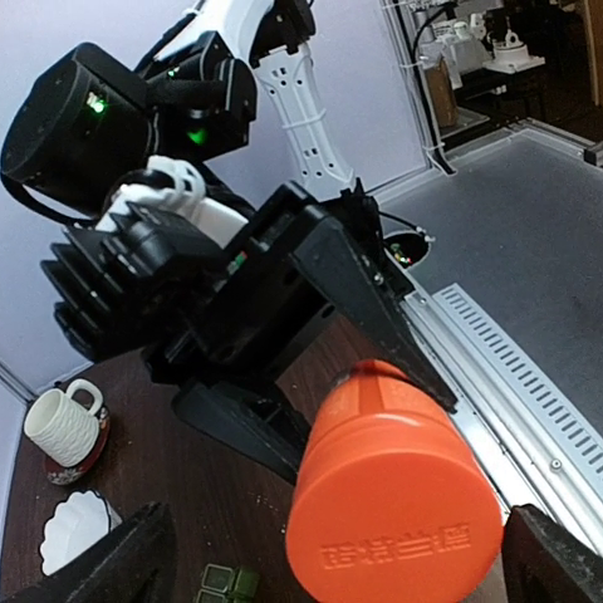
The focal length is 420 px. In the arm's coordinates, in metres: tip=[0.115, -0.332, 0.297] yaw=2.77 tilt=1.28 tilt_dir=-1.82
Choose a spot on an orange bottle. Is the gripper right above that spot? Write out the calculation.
Orange bottle: pixel (396, 514)
Spot straight below the gripper: (341, 533)
Offset right in the picture ≈ 0.016 m
Offset up in the picture ≈ 0.001 m
Picture right, in the arm's axes = (cos(yaw), sin(yaw)) = (cos(2.77), sin(2.77)) = (-0.932, 0.363)
Picture up, in the arm's axes = (-sin(yaw), cos(yaw)) = (-0.363, -0.932)
Move = offset right × picture right + offset up × picture up = 0.016 × (-0.932, 0.363) + 0.001 × (-0.363, -0.932) = (-0.015, 0.005) m
New position = tip + move = (0.115, -0.332) + (-0.015, 0.005) = (0.100, -0.327) m
Distance to move = √((-0.015)² + 0.005²) = 0.016 m
Lined up (within 0.02 m)? 0.016 < 0.02, so yes
